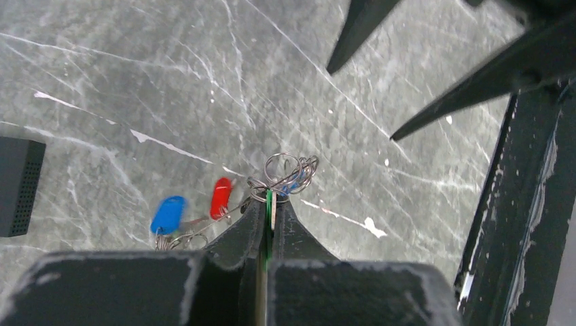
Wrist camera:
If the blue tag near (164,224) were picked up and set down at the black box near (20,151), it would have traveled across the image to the left.
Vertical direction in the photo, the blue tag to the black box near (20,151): up.
